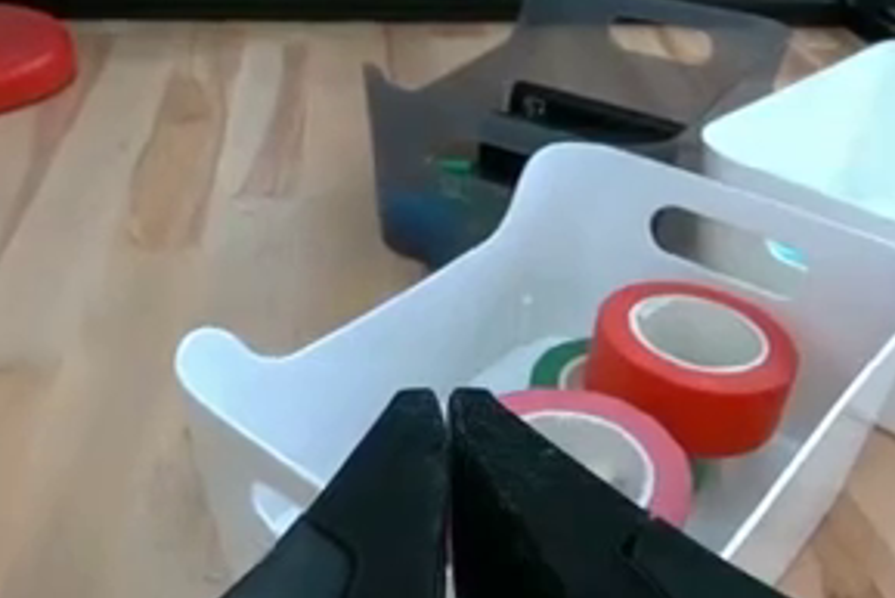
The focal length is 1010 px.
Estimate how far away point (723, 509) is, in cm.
30.6
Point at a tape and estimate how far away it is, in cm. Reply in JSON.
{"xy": [695, 357], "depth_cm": 30.8}
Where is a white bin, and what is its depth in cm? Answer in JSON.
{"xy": [859, 292], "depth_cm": 32.5}
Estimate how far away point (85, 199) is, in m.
0.494
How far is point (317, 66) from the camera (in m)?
0.658
